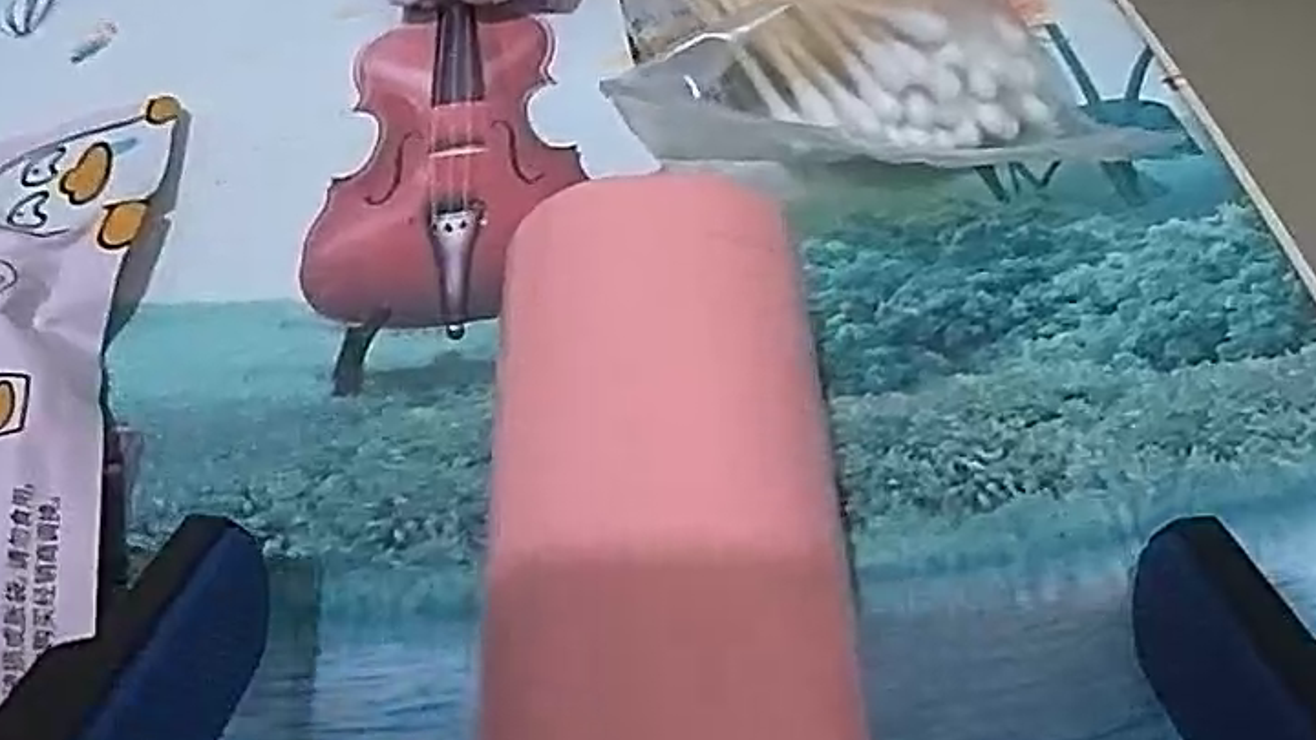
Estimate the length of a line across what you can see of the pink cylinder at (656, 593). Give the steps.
Physical size ≈ 3.2 cm
Opposite edges: (485, 602), (848, 583)
Size in the image = sqrt((848 - 485)^2 + (602 - 583)^2) = 363 px
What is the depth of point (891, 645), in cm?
11.4
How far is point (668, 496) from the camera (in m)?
0.10
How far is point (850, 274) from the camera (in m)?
0.15
